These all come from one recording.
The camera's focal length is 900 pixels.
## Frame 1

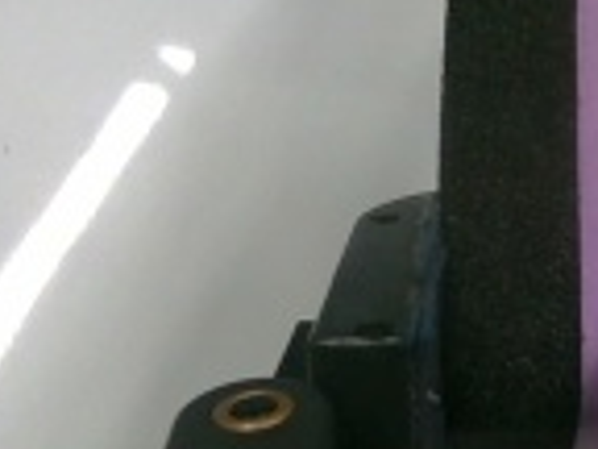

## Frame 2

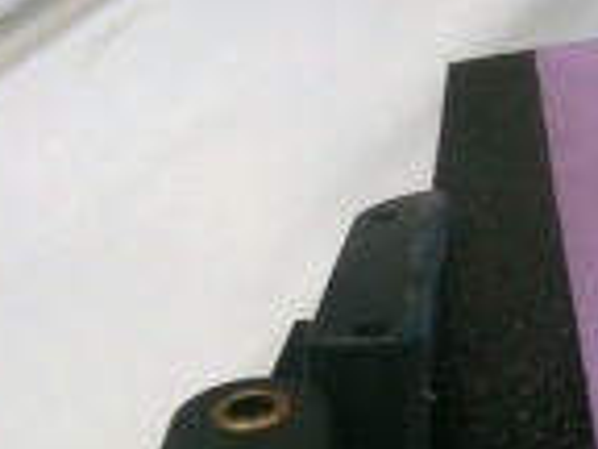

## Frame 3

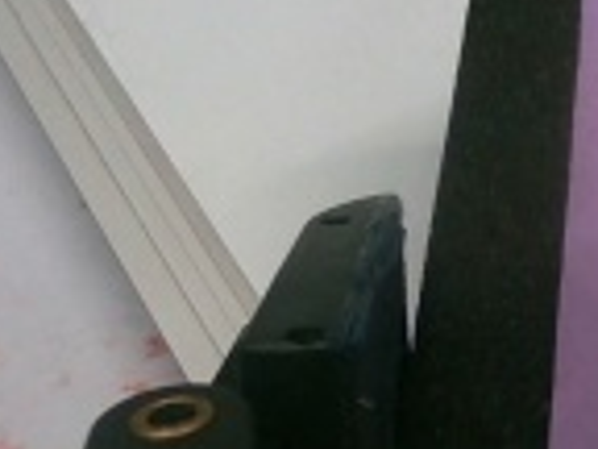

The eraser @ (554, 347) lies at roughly 10.2 centimeters from the camera.
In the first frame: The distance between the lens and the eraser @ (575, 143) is 9.8 centimeters.
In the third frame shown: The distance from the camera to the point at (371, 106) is 18.8 centimeters.
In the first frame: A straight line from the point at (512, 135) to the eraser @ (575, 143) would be 0.7 centimeters long.
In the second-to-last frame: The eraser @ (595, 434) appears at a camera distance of 7.6 centimeters.
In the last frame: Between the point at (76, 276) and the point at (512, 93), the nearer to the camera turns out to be the point at (512, 93).
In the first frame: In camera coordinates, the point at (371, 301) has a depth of 8.6 centimeters.
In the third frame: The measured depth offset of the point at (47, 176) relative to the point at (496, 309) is 9.5 centimeters.
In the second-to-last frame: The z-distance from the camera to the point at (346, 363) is 7.8 centimeters.
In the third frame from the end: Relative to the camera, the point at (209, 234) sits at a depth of 22.2 centimeters.
